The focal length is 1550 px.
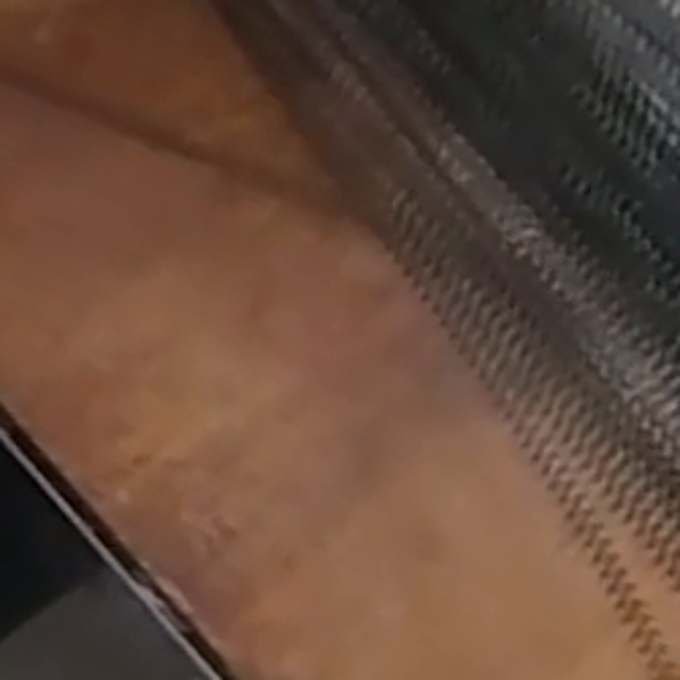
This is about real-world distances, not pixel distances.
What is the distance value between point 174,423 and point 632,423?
13.1cm

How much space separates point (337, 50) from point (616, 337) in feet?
0.393

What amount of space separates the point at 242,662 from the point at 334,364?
8.8cm

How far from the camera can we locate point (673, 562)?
43.7 cm

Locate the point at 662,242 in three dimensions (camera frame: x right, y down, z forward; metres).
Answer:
(0.094, -0.029, 0.452)

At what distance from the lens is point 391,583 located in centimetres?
43.4

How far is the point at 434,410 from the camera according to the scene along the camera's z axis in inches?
17.51

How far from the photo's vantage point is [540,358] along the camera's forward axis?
1.470 ft

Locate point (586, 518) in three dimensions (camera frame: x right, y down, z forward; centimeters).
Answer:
(7.0, 5.1, 44.0)

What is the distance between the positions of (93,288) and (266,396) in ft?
0.193

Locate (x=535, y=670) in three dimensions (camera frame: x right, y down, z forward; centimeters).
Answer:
(5.5, 9.2, 43.0)

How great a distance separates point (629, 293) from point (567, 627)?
0.321ft

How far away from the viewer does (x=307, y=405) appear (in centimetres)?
44.4

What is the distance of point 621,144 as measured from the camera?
457 millimetres

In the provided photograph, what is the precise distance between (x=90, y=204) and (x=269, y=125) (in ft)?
0.190

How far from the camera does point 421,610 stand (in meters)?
0.433

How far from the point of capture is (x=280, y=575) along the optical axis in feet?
1.422

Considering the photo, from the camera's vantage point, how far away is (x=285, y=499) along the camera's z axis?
438mm
